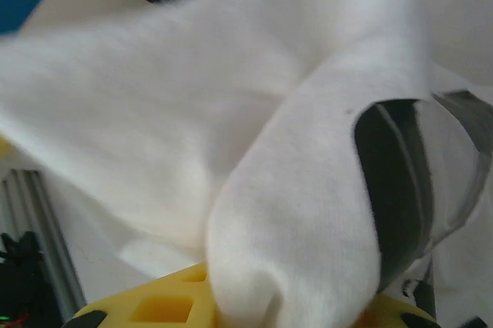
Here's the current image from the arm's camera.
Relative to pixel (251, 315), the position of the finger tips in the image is higher.
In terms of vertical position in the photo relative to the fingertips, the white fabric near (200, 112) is further up.
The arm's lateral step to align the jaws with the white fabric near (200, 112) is 1.5 cm left.
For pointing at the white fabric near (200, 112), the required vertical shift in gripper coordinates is up.
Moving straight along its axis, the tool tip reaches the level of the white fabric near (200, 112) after 2.3 cm.
